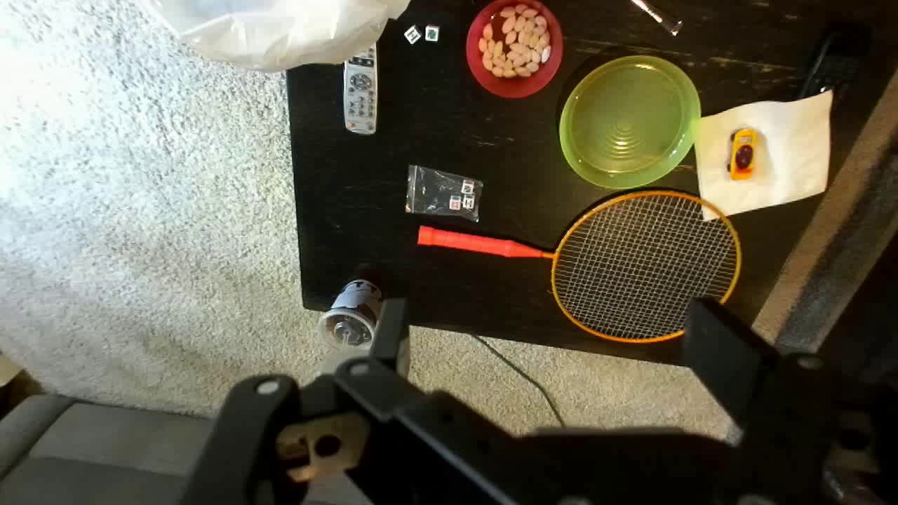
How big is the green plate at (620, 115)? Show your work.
Real size ≈ 19.0 cm
Edge pixels: (601, 65), (658, 179)
Size in the image = sqrt((658 - 601)^2 + (179 - 65)^2) = 127 px
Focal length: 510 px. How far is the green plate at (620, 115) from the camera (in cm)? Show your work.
Distance from the camera = focal length * real size / size in the image = 510 * 19.0 / 127 = 76.3 cm
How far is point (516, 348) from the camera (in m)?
1.519
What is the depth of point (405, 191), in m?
0.830
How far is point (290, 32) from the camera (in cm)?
46.2
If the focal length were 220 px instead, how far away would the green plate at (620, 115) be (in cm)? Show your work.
Distance from the camera = focal length * real size / size in the image = 220 * 19.0 / 127 = 32.9 cm
